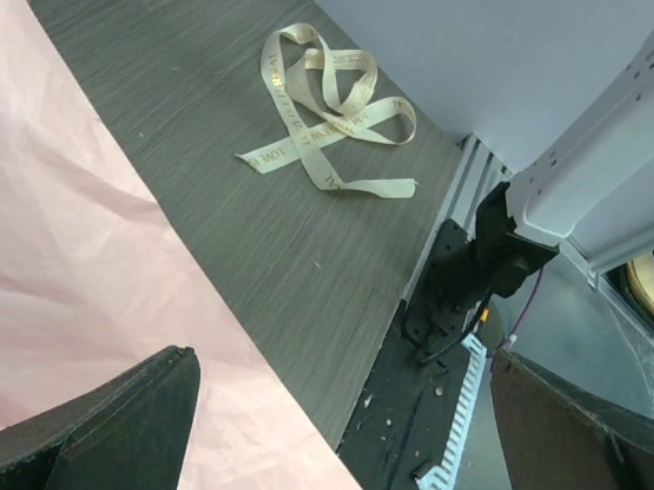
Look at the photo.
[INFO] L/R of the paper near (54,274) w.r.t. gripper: left
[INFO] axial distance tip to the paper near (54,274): 107 millimetres
